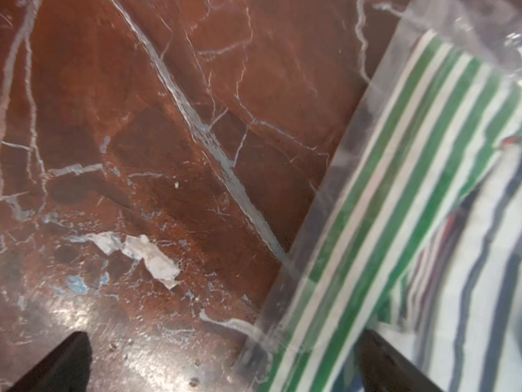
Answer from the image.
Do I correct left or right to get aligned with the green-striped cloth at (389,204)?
Right
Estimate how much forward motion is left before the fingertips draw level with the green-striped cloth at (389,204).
6.3 cm
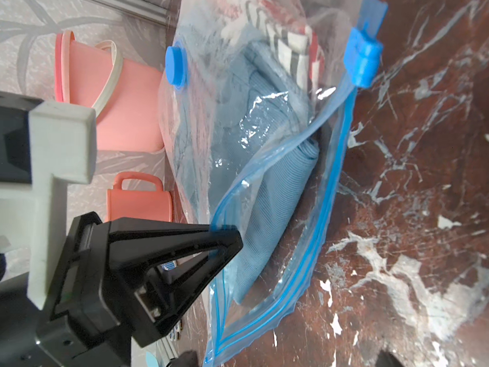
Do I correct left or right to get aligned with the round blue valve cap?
Left
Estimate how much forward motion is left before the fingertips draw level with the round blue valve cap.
24.5 cm
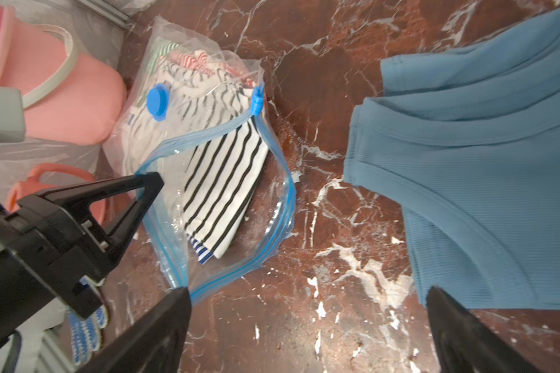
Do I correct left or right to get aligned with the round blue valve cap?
Left
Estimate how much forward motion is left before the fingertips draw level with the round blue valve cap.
28.7 cm
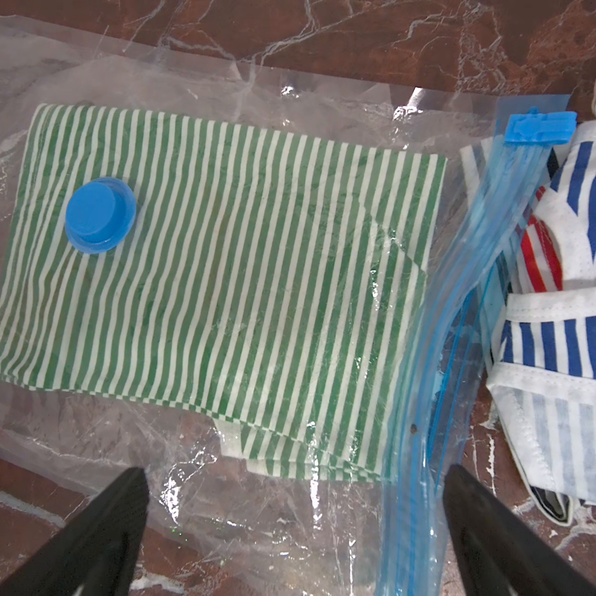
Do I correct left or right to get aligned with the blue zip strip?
Right
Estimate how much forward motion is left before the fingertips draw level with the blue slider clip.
13.5 cm
